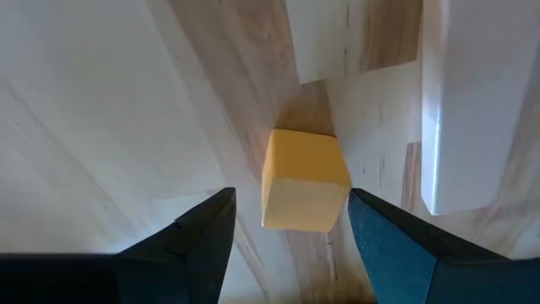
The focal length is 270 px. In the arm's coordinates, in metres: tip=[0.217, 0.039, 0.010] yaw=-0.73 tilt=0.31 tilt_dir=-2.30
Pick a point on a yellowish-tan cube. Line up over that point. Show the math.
Yellowish-tan cube: at (304, 181)
Spot straight below the gripper: (297, 202)
Gap right in the picture ≈ 0.002 m
Gap up in the picture ≈ 0.014 m
Picture right, in the arm's axes = (cos(yaw), sin(yaw)) = (cos(-0.73), sin(-0.73)) = (0.745, -0.667)
Picture up, in the arm's axes = (-sin(yaw), cos(yaw)) = (0.667, 0.745)
Move = gap right × picture right + gap up × picture up = 0.002 × (0.745, -0.667) + 0.014 × (0.667, 0.745) = (0.011, 0.009) m
Goal = tip + move = (0.217, 0.039) + (0.011, 0.009) = (0.228, 0.048) m
Distance to move = √(0.011² + 0.009²) = 0.014 m
Already lined up (within 0.02 m)? 0.014 < 0.02, so yes
